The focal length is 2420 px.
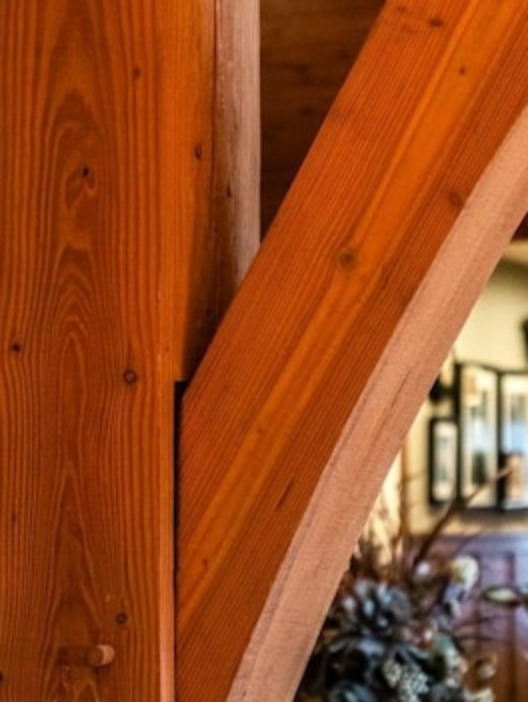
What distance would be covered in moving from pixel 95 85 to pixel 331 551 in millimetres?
651

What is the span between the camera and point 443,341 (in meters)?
2.98

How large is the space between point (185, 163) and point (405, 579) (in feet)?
9.09

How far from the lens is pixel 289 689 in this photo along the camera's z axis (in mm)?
3063

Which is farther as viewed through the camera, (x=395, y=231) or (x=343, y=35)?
(x=343, y=35)

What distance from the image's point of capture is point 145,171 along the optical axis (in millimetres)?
3017

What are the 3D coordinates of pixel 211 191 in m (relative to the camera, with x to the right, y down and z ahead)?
(-0.07, -0.20, 3.08)

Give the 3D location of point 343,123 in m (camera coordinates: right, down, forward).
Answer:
(0.09, -0.27, 2.90)

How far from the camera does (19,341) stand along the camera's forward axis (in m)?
3.06

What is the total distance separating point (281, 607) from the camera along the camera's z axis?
9.65 ft

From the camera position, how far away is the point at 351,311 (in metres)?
2.87

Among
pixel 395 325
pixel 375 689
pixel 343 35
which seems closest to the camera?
pixel 395 325

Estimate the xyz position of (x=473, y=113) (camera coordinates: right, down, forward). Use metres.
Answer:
(0.24, -0.28, 2.85)

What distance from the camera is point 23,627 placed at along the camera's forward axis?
302 centimetres

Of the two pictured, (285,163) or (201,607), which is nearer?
(201,607)

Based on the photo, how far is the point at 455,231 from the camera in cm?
285

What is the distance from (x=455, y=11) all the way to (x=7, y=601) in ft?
2.99

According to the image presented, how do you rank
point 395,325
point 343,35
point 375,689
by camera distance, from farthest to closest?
point 343,35 > point 375,689 > point 395,325

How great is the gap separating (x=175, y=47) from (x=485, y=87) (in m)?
0.41

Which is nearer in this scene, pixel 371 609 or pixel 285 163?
pixel 371 609

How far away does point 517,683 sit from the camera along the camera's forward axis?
11.1 meters

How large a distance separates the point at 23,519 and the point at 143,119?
52cm

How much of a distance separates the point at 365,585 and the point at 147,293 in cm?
265
